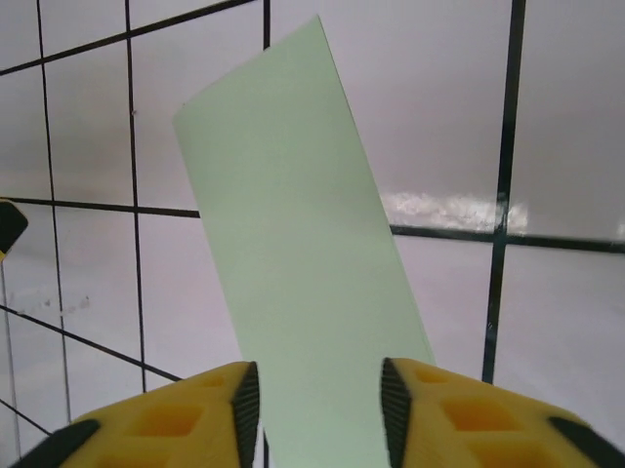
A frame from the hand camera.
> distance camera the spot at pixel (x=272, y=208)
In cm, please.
approximately 17.9 centimeters
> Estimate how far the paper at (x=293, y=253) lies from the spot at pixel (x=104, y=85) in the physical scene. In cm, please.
approximately 16.7 centimeters
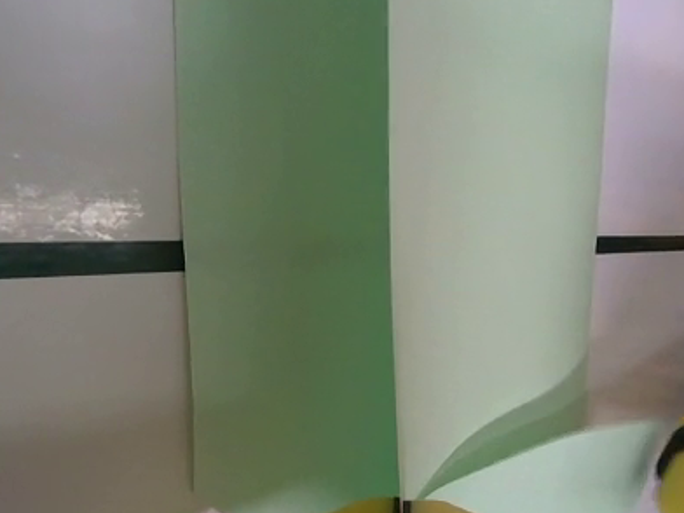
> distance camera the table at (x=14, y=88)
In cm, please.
approximately 7.7 centimeters
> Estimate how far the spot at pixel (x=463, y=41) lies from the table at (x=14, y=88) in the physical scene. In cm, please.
approximately 7.0 centimeters
